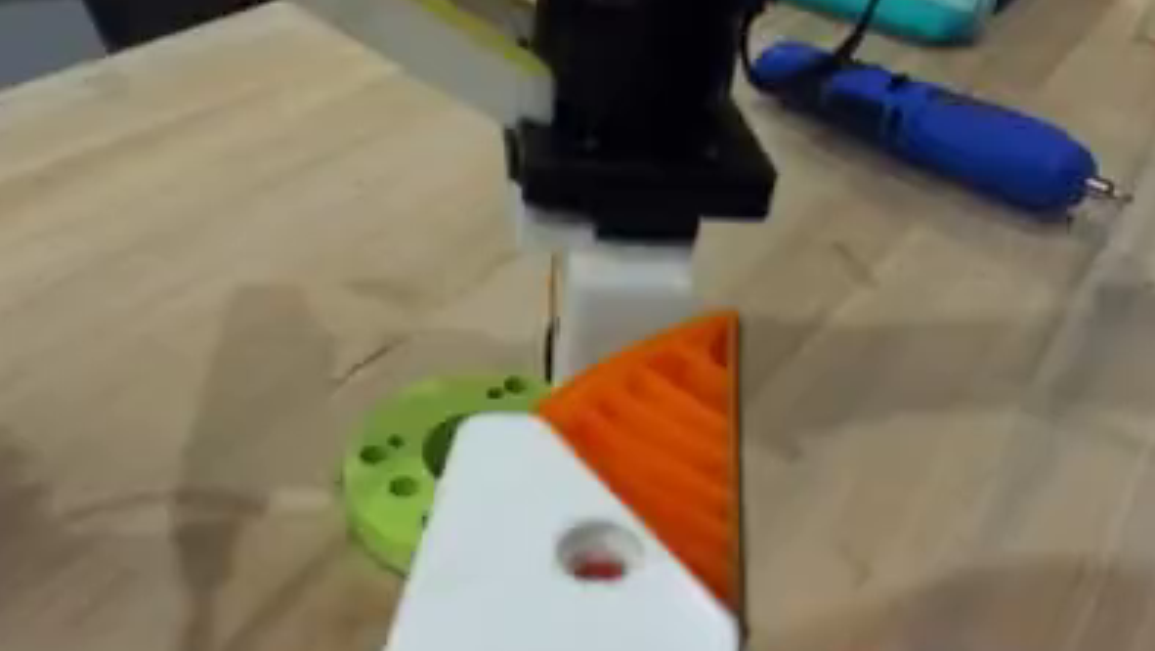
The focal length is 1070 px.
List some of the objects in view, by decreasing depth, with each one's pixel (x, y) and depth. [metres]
1. blue electric screwdriver: [1018, 159]; 0.556 m
2. green plastic ring: [391, 473]; 0.352 m

